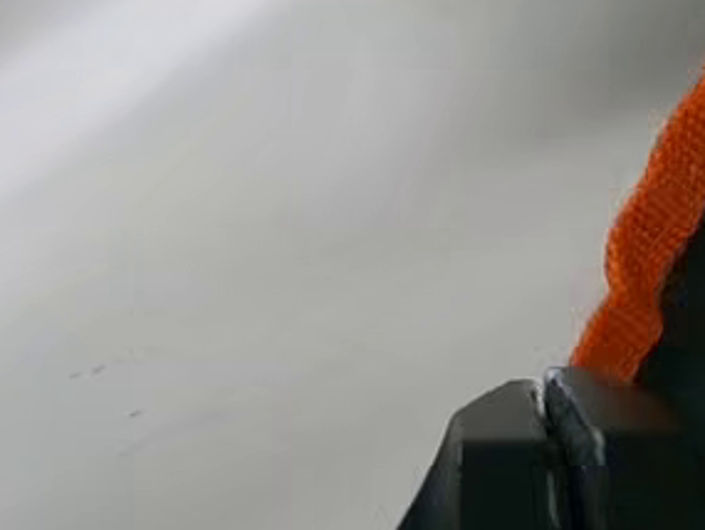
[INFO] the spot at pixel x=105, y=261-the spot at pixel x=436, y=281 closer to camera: the spot at pixel x=436, y=281
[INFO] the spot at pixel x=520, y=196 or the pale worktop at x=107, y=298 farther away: the pale worktop at x=107, y=298
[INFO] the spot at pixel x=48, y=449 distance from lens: 168 mm
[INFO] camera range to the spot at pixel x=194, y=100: 196 mm
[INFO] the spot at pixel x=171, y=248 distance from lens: 180 mm
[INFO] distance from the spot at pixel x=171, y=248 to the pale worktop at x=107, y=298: 14 mm
